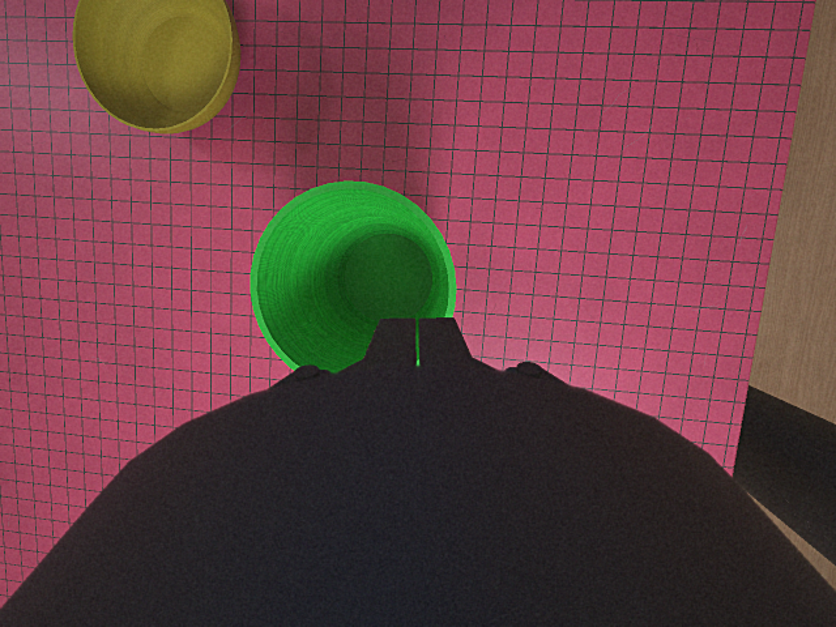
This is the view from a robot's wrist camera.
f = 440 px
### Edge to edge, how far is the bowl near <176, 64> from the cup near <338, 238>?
roughly 4 inches

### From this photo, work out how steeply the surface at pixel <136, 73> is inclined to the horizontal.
roughly 34 degrees

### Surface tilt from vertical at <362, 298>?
roughly 90 degrees

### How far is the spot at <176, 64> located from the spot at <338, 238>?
roughly 6 inches

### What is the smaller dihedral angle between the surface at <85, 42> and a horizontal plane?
roughly 82 degrees

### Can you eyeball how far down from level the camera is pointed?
roughly 80 degrees

